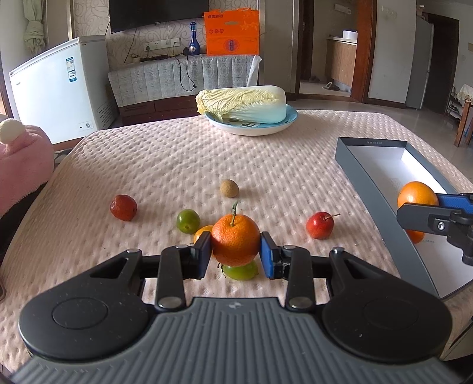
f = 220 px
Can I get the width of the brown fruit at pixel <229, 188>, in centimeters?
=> 2.5 cm or so.
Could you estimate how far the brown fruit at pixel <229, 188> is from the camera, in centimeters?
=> Looks like 27.9 cm.
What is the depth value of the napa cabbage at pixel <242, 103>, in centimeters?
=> Its depth is about 42.5 cm.
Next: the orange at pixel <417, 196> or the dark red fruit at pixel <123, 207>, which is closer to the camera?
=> The orange.
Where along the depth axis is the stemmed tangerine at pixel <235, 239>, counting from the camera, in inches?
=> Roughly 5.5 in from the viewpoint.
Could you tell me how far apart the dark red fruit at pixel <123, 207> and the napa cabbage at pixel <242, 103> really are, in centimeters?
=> Estimated: 30.4 cm.
